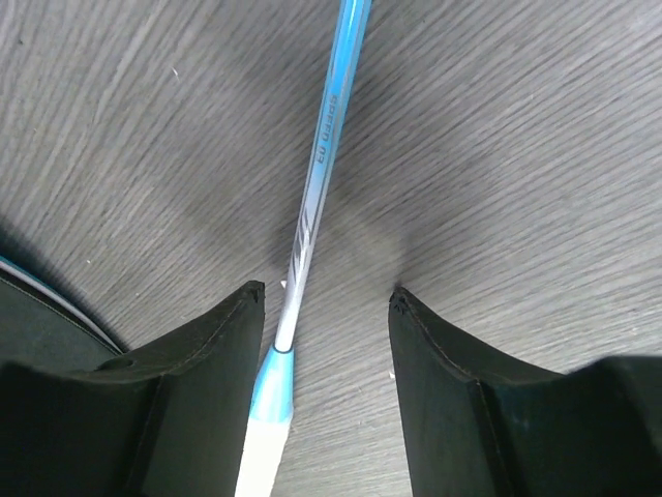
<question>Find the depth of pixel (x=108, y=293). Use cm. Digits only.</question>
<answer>19.4</answer>
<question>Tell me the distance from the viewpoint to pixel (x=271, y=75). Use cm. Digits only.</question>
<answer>11.6</answer>
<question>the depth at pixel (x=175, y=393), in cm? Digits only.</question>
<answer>7.0</answer>
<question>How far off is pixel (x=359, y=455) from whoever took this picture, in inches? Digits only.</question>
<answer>8.6</answer>
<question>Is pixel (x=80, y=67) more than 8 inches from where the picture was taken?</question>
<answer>No.</answer>
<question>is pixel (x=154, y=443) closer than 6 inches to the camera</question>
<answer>Yes.</answer>
